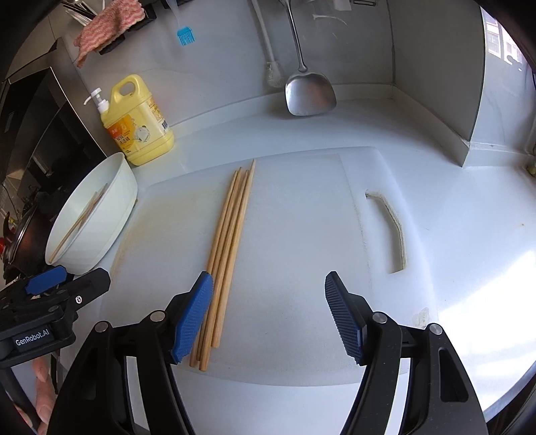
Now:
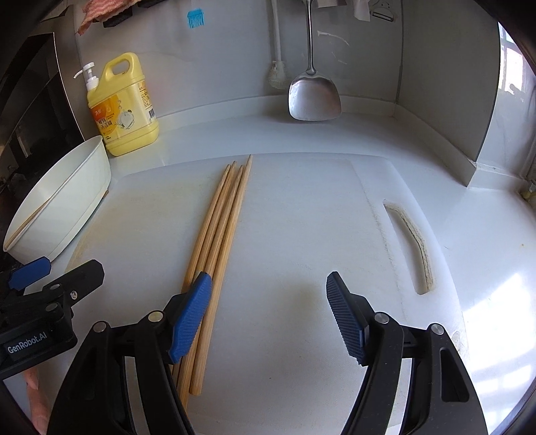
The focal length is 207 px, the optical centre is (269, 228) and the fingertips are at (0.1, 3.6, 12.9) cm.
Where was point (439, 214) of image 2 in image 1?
[425, 199]
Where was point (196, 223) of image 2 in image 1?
[213, 223]
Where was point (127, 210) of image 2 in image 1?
[157, 216]
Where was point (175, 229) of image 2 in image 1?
[197, 231]
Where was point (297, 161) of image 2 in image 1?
[293, 160]
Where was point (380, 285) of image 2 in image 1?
[356, 270]
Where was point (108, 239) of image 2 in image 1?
[143, 242]
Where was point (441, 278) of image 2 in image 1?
[413, 257]
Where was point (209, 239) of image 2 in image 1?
[222, 238]
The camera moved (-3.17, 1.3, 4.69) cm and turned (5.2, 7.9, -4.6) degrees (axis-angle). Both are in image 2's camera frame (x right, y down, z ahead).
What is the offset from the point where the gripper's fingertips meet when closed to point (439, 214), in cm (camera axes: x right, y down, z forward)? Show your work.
In image 1: (425, 199)
Lens distortion: too large to triangulate
Depth ≈ 17.5 cm
Right of the camera ≈ 19.2 cm
Down from the camera ≈ -1.6 cm
From the fingertips = (right, down, depth) - fingertips = (19.2, -1.6, 17.5) - (0.1, 3.6, 12.9) = (19.1, -5.2, 4.6) cm
Between the fingers? no
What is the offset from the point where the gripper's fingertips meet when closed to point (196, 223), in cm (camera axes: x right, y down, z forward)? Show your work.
In image 1: (213, 223)
Lens distortion: too large to triangulate
Depth ≈ 17.6 cm
Right of the camera ≈ -6.5 cm
Down from the camera ≈ -0.4 cm
From the fingertips = (right, down, depth) - fingertips = (-6.5, -0.4, 17.6) - (0.1, 3.6, 12.9) = (-6.6, -4.0, 4.7) cm
Between the fingers? no
